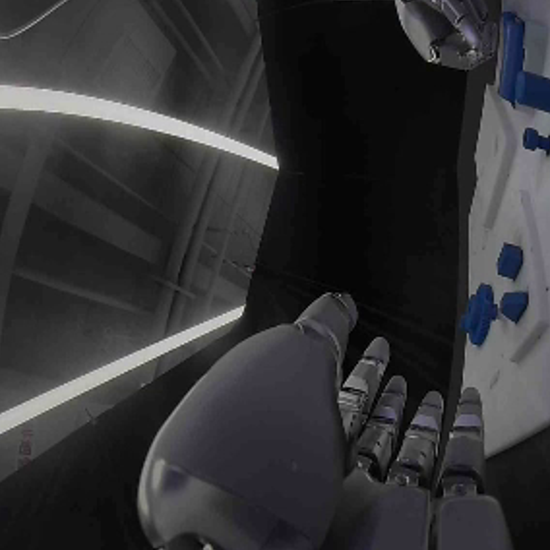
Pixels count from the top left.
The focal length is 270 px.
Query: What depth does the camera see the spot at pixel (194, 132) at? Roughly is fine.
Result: Looks like 1.74 m.
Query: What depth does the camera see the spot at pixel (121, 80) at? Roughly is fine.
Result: Looks like 1.81 m.
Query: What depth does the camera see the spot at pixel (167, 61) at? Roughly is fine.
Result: Looks like 2.11 m.
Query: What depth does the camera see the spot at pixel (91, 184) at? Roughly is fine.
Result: Looks like 1.77 m.
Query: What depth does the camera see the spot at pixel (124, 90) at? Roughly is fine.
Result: Looks like 1.87 m.
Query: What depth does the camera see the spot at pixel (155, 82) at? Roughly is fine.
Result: Looks like 2.09 m.
